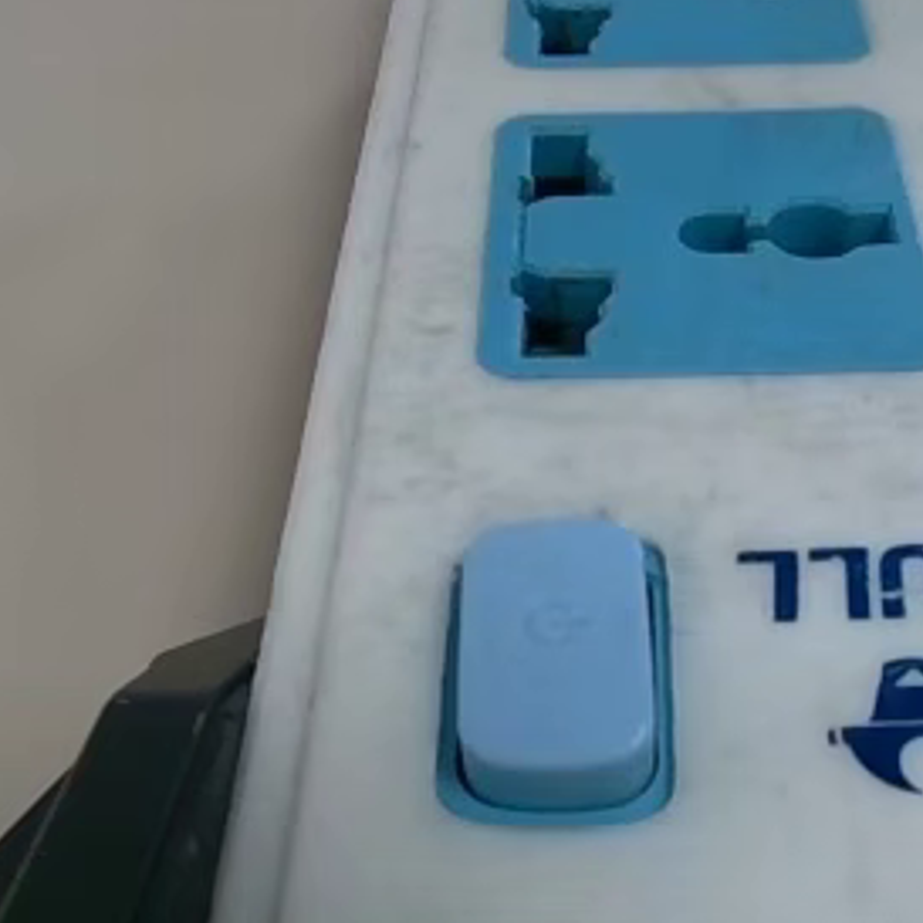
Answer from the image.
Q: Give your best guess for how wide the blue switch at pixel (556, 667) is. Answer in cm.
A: approximately 1.1 centimeters
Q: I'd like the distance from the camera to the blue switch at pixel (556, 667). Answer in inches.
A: approximately 2.8 inches
